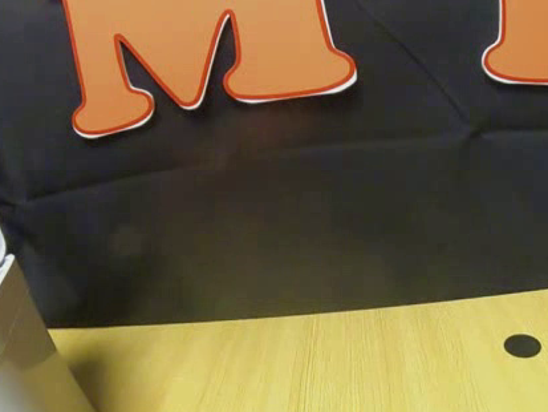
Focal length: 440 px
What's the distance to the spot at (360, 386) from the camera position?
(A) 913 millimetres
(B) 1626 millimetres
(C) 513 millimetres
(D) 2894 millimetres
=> (C) 513 millimetres
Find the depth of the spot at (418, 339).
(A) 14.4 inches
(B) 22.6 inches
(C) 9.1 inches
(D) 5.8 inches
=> (B) 22.6 inches
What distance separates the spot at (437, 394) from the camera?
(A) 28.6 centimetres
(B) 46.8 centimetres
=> (B) 46.8 centimetres
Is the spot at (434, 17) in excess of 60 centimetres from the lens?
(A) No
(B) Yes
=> (A) No
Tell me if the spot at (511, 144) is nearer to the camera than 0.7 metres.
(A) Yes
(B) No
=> (A) Yes
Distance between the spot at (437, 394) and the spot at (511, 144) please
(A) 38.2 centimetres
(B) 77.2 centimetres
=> (A) 38.2 centimetres
